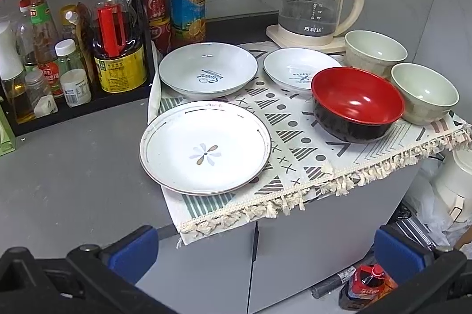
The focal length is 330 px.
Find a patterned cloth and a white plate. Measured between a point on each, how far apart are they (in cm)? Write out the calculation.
Patterned cloth: pixel (309, 164), depth ≈ 51.3 cm
White plate: pixel (200, 148), depth ≈ 50.9 cm
Offset in the image plane ≈ 17.1 cm
Depth offset = 51.3 − 50.9 = 0.4 cm
Total distance = √(offset in the image plane² + depth offset²) = √(17.1² + 0.4²) = 17.1 cm
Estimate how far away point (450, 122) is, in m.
0.645
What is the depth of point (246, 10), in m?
0.818
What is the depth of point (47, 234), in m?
0.378
